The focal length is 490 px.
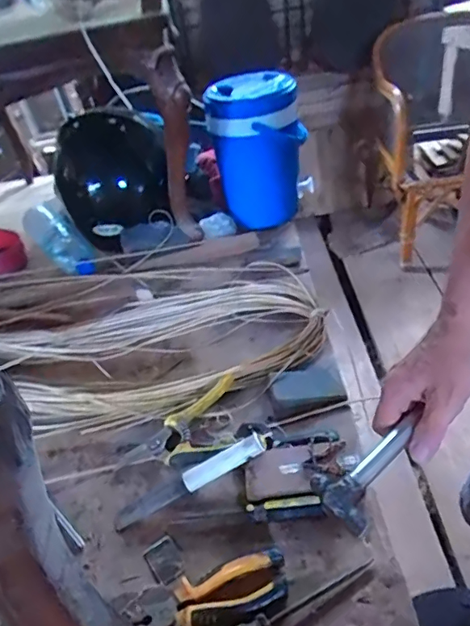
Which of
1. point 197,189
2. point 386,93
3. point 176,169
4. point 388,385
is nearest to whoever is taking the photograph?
point 388,385

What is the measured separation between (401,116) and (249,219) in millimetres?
1017

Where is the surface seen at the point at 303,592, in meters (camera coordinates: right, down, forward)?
(0.064, 0.262, 0.458)

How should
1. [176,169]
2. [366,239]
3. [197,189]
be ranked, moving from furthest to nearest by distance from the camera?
[366,239], [197,189], [176,169]

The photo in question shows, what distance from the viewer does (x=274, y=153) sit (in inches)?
34.54

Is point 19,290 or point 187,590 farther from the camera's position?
point 19,290

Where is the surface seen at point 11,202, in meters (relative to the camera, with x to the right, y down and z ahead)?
(-0.548, -0.272, 1.201)

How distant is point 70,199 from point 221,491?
62.5 cm

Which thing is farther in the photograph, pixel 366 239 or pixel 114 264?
pixel 366 239

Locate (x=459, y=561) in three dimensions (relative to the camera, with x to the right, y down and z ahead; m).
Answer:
(0.495, 0.550, 1.081)

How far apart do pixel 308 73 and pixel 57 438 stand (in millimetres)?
1686

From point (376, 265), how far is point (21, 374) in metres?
1.451

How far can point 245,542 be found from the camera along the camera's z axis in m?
0.507

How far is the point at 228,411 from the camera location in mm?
629

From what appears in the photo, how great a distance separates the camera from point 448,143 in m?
2.173

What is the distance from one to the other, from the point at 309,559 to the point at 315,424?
0.541ft

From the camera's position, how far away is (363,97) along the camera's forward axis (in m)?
2.025

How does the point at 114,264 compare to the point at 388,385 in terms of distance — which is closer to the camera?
the point at 388,385

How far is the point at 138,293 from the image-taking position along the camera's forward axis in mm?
819

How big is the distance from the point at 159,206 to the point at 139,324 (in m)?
0.262

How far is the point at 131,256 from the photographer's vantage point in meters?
0.873

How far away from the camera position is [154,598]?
1.555ft

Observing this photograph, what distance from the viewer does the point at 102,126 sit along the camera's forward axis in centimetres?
83.3
